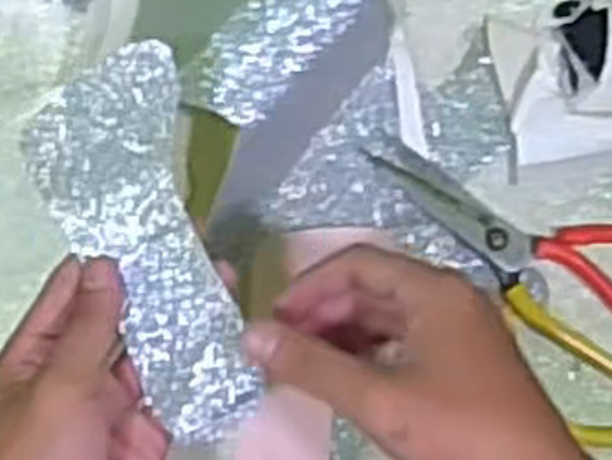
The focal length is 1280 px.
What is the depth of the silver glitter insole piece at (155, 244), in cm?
52.8
